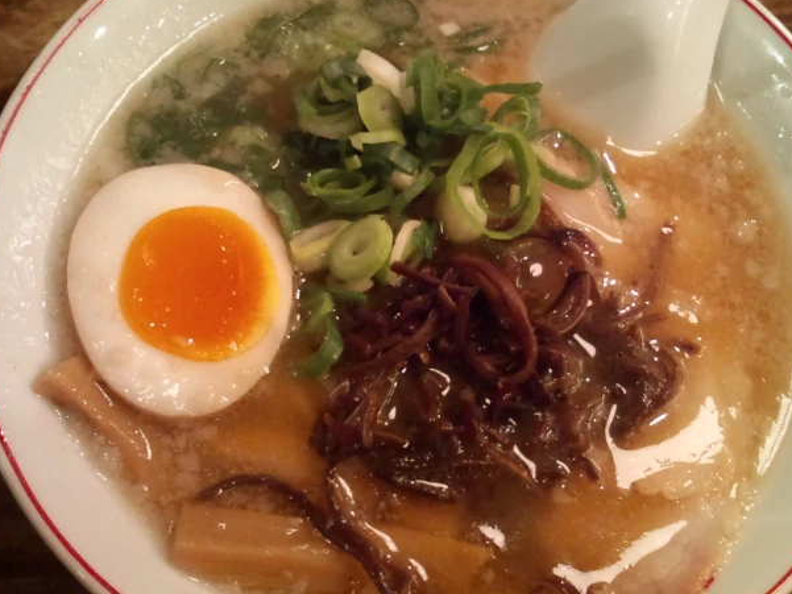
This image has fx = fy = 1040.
Would you mind estimating how wide the green scallion slice near (575, 150) is? 0.012 m
Would you mind estimating how wide the white egg white near (102, 290) is? 0.046 m
Would you mind estimating how wide the chopped green onion near (522, 175) is? 0.021 m
Would you mind estimating how wide the soft boiled egg half near (178, 289) is? 0.046 m
How long is the green scallion slice near (575, 150) at its longest point? 0.017 m
